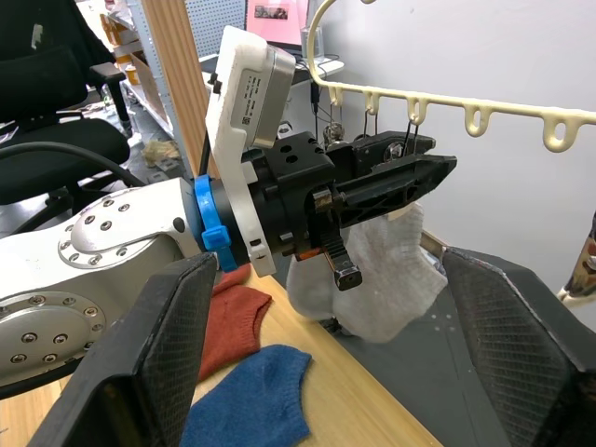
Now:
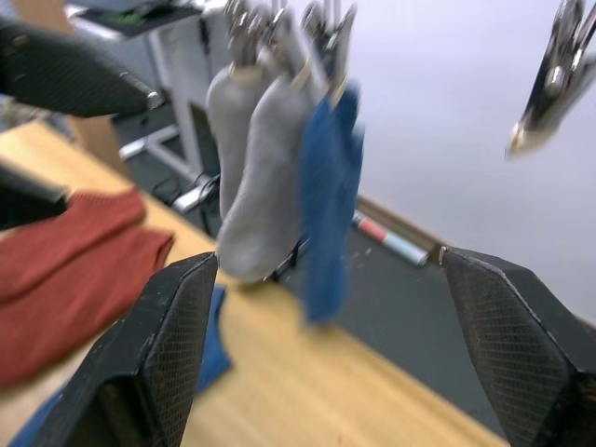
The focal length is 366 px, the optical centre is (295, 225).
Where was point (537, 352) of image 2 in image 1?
on the gripper
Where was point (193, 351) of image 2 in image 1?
on the gripper
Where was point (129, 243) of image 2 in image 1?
[234, 300]
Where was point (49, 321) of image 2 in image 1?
hidden
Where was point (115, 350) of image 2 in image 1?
on the gripper
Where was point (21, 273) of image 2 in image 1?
hidden
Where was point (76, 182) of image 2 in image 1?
hidden
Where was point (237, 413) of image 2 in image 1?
out of view
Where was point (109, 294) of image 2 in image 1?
[214, 346]
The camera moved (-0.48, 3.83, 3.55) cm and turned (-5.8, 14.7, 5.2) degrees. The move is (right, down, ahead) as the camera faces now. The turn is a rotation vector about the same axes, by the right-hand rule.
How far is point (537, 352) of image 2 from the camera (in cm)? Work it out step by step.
In image 1: it moves with the camera, so can't triangulate
Estimated depth ≈ 6.4 cm
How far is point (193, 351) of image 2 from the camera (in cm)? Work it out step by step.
In image 1: it moves with the camera, so can't triangulate
Estimated depth ≈ 8.2 cm
